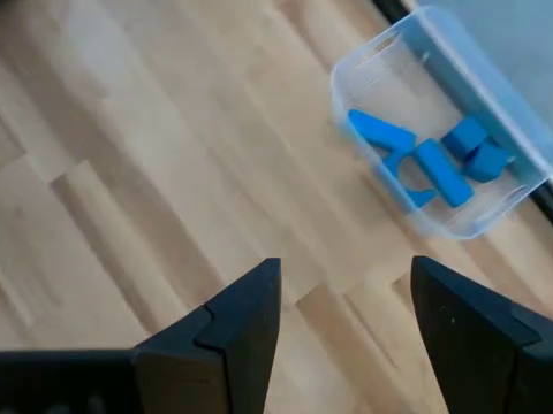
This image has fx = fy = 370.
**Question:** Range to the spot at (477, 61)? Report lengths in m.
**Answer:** 0.350 metres

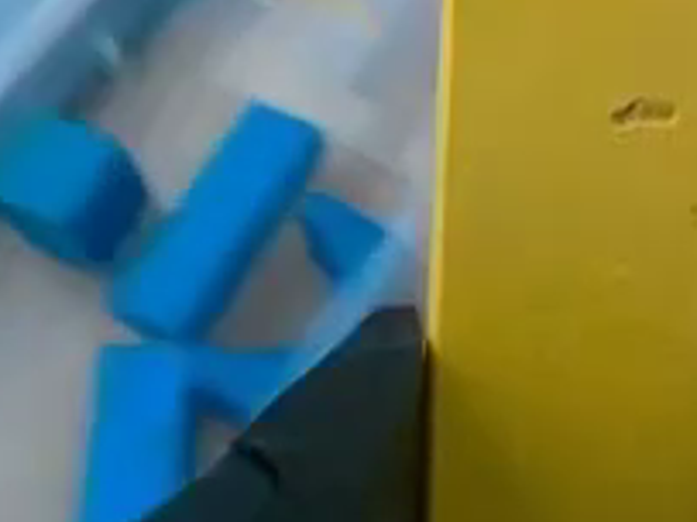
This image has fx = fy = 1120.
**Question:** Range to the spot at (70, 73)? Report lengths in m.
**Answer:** 0.350 metres

